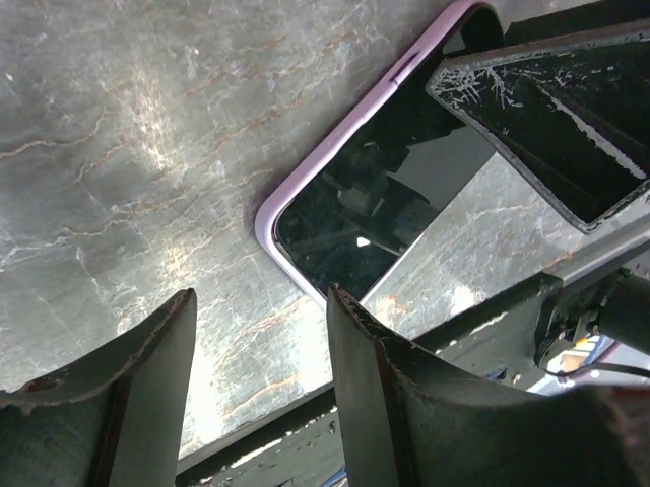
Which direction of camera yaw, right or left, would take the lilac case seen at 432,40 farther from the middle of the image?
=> left
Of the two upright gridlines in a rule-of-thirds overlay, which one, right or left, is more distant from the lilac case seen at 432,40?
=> left
